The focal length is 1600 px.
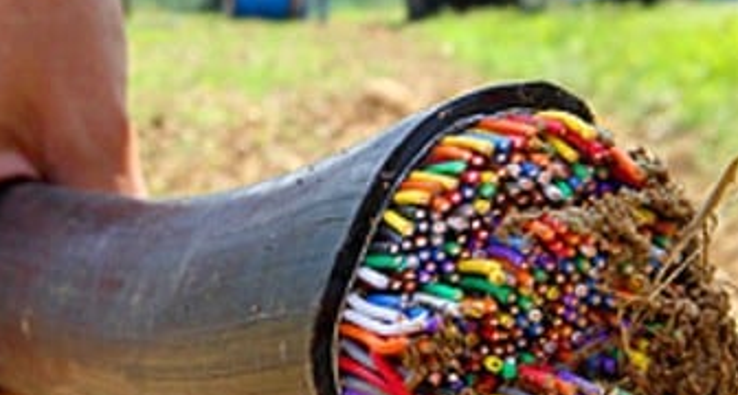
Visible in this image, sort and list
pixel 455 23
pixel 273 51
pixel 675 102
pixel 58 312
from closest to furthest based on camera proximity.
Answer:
pixel 58 312 < pixel 675 102 < pixel 273 51 < pixel 455 23

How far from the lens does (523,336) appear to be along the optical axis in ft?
2.56

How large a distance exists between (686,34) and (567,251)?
13561mm

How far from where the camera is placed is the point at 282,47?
58.3ft

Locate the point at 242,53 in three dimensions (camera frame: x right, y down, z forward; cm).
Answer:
(-127, -145, 1611)

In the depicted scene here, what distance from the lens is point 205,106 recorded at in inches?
392

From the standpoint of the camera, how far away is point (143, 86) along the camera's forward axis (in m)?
11.5

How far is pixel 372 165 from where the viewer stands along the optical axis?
789 mm

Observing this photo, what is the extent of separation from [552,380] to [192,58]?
14771 mm

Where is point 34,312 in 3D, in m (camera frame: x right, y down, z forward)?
(-0.22, 0.07, 1.04)

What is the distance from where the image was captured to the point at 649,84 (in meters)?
10.1

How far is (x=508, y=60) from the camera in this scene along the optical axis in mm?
13984

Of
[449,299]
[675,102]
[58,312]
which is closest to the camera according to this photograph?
[449,299]

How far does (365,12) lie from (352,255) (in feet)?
113

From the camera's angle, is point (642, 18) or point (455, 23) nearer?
point (642, 18)

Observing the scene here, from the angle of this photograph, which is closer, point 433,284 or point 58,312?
point 433,284

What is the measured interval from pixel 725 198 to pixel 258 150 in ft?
23.1

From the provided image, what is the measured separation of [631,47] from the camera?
13216 millimetres

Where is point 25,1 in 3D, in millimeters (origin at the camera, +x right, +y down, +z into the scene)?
(-263, -150, 1224)

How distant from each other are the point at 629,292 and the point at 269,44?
1766 centimetres

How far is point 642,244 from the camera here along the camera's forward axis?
32.2 inches

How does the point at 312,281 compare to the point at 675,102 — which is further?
the point at 675,102

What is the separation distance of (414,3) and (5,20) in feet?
80.4
